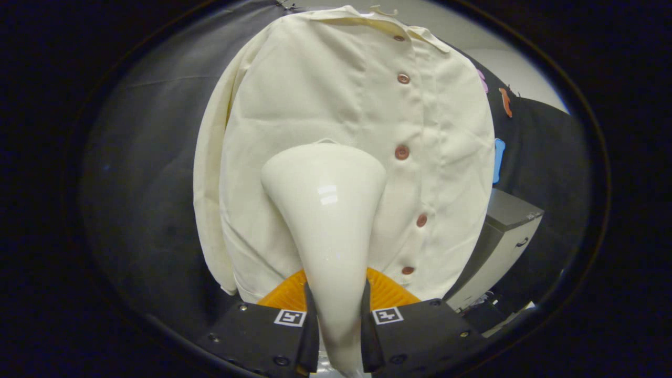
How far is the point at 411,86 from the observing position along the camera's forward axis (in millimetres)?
139

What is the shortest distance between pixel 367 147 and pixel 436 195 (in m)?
0.099

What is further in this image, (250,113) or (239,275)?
(239,275)

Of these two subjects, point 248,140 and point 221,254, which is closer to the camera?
point 248,140

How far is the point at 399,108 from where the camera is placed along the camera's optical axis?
14.7 cm

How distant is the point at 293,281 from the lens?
10.8cm

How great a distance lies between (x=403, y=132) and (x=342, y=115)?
0.207ft

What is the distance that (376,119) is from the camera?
0.149m

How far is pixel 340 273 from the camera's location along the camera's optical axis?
98mm

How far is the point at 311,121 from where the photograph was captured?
14.1 centimetres

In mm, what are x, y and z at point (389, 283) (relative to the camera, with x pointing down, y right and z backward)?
(70, 34, -101)

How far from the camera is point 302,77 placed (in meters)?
0.126

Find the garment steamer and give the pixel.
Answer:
[328, 210]

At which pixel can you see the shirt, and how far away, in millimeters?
(325, 104), 140 millimeters

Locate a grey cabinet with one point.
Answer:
[499, 247]

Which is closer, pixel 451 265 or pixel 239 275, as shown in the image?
pixel 239 275

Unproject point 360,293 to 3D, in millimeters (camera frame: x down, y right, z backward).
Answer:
(72, 13, -94)

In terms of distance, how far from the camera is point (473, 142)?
0.164 m

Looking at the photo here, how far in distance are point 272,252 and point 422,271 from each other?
0.193 metres

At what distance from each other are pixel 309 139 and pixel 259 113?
5.8 cm
